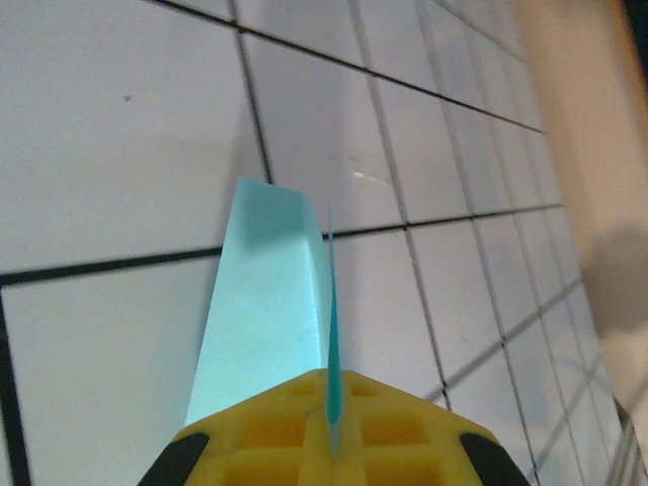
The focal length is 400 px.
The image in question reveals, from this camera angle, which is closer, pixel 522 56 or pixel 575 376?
pixel 575 376

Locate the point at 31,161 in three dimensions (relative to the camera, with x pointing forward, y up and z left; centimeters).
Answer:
(11.3, 2.4, 8.3)

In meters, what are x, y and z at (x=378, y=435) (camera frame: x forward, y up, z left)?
(0.074, -0.035, -0.010)

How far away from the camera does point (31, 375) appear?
10.4cm

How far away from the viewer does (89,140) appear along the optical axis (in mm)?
125

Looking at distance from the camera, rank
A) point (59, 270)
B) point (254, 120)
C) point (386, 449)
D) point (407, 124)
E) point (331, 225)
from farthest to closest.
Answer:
1. point (407, 124)
2. point (331, 225)
3. point (254, 120)
4. point (59, 270)
5. point (386, 449)

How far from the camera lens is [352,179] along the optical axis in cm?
21.7

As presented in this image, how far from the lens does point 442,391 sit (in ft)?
0.785

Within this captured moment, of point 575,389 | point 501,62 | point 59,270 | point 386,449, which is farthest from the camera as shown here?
point 501,62

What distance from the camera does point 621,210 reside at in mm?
543

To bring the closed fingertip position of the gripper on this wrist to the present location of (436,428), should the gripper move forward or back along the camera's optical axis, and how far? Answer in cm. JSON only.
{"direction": "back", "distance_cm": 2.8}

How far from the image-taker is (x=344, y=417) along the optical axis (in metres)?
0.069

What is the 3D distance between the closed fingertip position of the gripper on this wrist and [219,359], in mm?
58

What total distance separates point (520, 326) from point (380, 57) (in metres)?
0.249

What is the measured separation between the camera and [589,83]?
0.554 metres

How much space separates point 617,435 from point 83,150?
63.2 cm

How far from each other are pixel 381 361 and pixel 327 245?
0.217ft

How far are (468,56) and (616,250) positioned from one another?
0.366 metres

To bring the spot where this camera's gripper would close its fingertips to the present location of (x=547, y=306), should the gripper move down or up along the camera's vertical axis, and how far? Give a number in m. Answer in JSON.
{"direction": "down", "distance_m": 0.028}

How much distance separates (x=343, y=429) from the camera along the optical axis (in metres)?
0.065

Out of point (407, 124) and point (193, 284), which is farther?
point (407, 124)

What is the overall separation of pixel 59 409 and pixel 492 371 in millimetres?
270

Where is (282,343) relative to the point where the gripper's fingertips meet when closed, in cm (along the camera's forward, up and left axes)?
(5.1, -0.1, 1.6)

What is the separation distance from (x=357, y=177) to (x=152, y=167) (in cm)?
11.4

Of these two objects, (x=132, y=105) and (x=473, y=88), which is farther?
(x=473, y=88)

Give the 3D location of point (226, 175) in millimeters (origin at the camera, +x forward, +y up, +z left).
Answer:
(159, 28, 38)

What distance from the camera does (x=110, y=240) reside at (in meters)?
0.124
